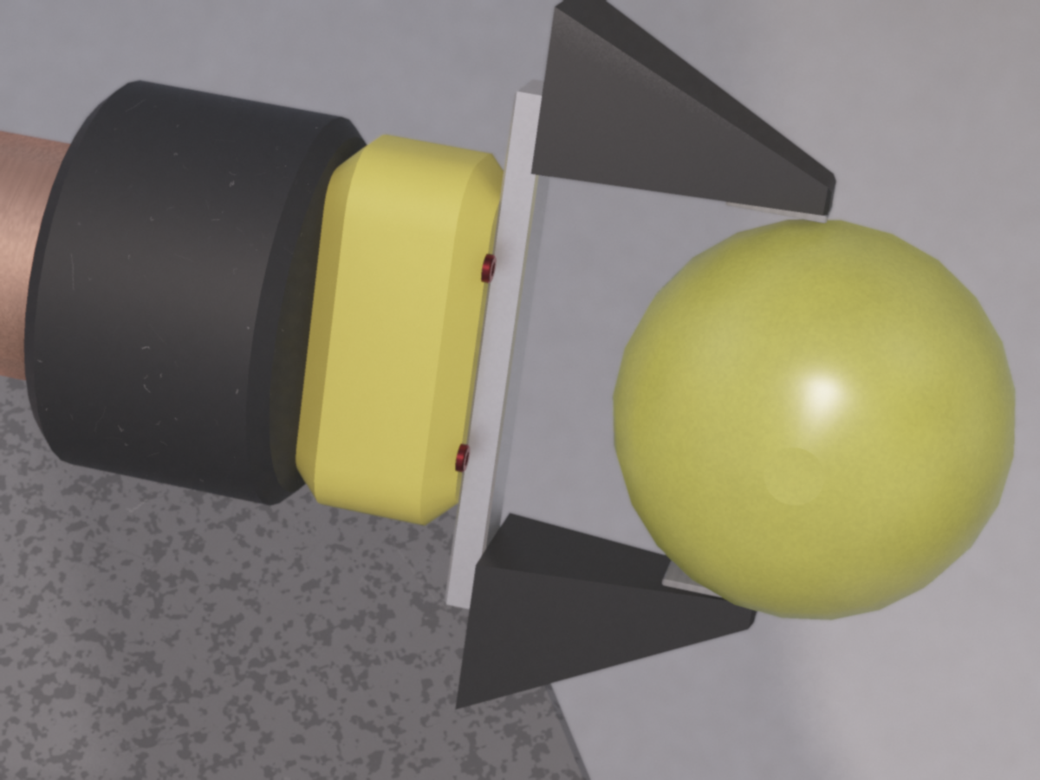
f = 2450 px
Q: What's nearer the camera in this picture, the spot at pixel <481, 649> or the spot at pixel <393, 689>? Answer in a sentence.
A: Of the spot at pixel <481, 649> and the spot at pixel <393, 689>, the one in front from the camera's view is the spot at pixel <481, 649>.
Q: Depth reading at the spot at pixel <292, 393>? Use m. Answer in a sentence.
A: The photo places the spot at pixel <292, 393> at a depth of 0.418 meters.
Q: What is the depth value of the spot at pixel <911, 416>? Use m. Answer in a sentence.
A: The range from the camera to the spot at pixel <911, 416> is 0.382 meters.
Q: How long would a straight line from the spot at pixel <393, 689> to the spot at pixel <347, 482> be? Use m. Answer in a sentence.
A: Going straight from the spot at pixel <393, 689> to the spot at pixel <347, 482> covers 0.140 meters.
